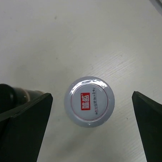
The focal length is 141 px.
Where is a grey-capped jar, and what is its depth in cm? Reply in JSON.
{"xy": [89, 101], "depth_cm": 16.9}
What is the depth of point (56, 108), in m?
0.262
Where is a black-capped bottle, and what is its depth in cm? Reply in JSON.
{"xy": [1, 99], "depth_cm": 16.2}
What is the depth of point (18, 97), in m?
0.169
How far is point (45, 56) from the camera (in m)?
0.281
